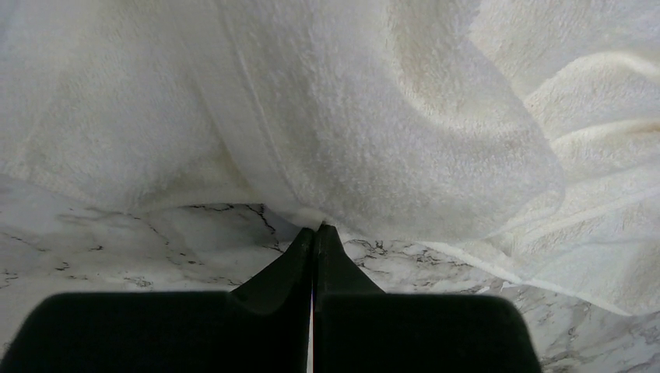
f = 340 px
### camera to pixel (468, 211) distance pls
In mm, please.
Pixel (468, 211) sits about 140 mm away.

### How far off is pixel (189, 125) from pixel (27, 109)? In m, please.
About 0.043 m.

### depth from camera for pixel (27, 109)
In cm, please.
Depth: 9.6 cm.

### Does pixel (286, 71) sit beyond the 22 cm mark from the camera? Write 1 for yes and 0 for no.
0

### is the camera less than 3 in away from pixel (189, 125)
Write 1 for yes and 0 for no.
0

